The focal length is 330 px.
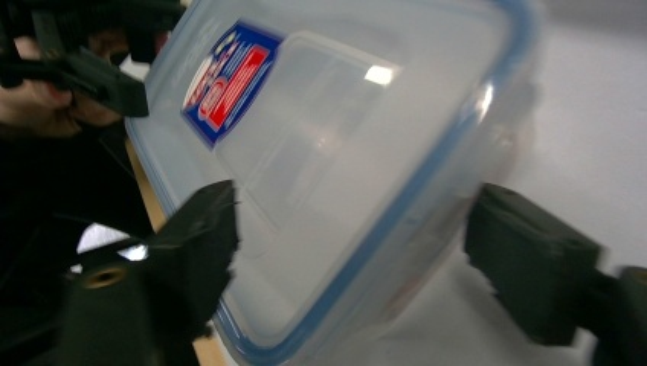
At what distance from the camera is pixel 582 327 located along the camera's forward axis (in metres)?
0.068

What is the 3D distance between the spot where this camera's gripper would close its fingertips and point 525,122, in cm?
8.9

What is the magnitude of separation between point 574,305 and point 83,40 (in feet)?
0.927

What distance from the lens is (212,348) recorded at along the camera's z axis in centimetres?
17.9

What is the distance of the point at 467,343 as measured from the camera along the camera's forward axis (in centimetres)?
12.2

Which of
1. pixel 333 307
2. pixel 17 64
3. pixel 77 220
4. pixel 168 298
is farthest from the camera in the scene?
pixel 77 220

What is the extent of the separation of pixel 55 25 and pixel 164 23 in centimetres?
6.9

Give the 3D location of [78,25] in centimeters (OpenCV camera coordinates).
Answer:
(-15.6, -10.1, 21.1)

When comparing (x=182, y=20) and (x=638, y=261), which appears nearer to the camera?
(x=638, y=261)

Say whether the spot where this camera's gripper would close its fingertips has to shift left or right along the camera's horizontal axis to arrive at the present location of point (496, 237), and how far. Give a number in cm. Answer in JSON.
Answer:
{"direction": "right", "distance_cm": 3.4}

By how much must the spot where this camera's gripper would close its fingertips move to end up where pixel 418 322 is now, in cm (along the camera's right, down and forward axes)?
(3.0, 5.0, 2.1)

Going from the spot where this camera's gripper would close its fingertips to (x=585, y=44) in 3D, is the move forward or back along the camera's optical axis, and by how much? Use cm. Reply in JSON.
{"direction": "forward", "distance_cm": 2.8}

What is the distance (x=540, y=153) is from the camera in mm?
134

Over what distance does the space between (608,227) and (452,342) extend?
6.8cm

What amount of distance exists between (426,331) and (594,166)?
3.49 inches

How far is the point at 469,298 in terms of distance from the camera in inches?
5.02

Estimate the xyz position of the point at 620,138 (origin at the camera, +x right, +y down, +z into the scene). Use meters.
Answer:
(0.110, -0.016, 0.121)

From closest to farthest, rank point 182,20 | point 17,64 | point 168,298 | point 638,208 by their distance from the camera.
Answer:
point 168,298 < point 638,208 < point 17,64 < point 182,20

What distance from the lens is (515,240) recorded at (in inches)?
2.92

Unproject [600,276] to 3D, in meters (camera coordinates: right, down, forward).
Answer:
(0.054, 0.018, 0.064)

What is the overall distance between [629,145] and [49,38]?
0.872 ft

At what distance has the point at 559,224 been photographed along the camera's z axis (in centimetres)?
7.1

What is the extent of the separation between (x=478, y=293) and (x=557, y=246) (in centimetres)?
7.1

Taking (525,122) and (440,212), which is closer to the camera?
(440,212)

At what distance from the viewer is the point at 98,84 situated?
16.0 centimetres

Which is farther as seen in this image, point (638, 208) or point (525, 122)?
point (525, 122)

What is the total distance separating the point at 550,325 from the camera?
6.8 centimetres
